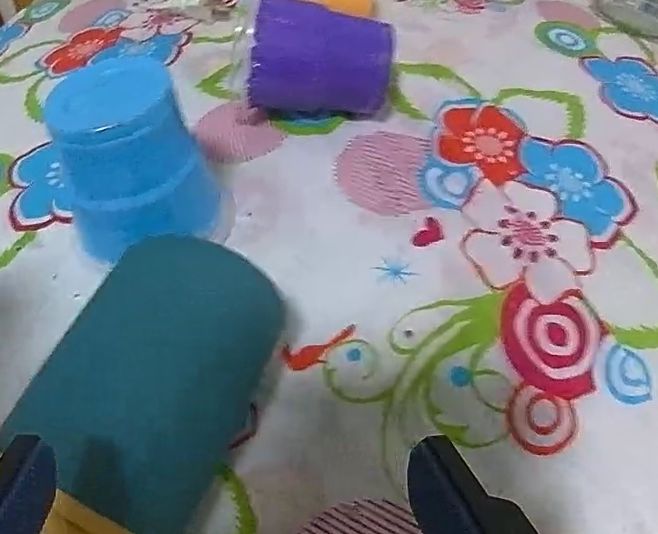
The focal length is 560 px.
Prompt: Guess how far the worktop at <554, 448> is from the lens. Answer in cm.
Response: 18.8 cm

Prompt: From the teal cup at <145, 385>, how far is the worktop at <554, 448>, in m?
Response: 0.146 m

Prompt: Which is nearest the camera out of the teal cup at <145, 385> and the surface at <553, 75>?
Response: The teal cup at <145, 385>

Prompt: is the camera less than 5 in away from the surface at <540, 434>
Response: Nope

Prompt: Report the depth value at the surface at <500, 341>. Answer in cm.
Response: 21.6 cm

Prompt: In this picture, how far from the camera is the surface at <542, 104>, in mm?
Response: 318 mm

